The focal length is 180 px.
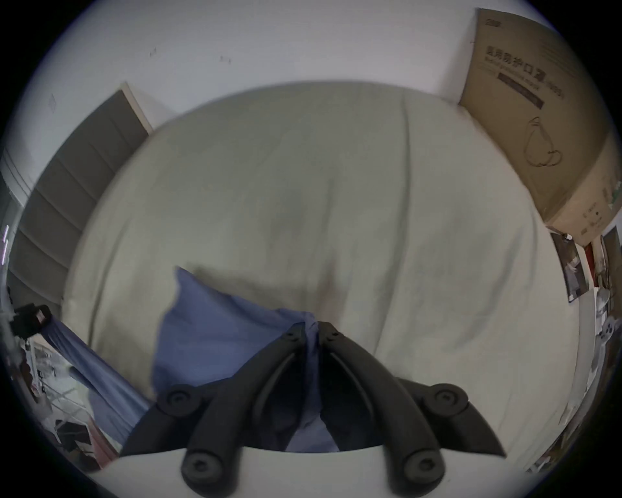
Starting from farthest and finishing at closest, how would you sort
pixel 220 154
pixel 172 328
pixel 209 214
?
pixel 220 154, pixel 209 214, pixel 172 328

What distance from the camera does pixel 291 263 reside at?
19.2 cm

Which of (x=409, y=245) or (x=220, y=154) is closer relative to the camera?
(x=409, y=245)

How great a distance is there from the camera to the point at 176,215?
0.250 m

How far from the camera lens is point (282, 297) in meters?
0.177

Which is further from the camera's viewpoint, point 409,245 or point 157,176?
point 157,176

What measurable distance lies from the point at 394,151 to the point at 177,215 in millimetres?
373

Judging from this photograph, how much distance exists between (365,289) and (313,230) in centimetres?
8.6

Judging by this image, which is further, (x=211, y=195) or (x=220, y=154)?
(x=220, y=154)

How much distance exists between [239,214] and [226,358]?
0.571 feet

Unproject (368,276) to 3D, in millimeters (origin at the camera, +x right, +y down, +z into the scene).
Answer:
(58, 26, 176)

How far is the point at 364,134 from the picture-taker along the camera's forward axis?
0.283 metres

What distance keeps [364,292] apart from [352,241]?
0.183ft

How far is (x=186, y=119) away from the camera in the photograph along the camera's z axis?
0.525 m

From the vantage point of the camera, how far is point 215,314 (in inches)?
6.66

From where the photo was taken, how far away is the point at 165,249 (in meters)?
0.223

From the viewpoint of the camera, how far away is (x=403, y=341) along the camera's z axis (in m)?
0.144

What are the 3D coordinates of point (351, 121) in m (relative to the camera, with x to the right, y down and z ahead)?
(0.082, -0.261, 0.311)

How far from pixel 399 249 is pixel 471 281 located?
3.95 inches

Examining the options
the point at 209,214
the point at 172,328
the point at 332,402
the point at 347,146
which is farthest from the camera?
the point at 347,146

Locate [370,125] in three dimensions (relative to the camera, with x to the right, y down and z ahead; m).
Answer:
(0.118, -0.244, 0.299)

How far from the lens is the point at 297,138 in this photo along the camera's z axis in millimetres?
293

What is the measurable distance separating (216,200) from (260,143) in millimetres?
146
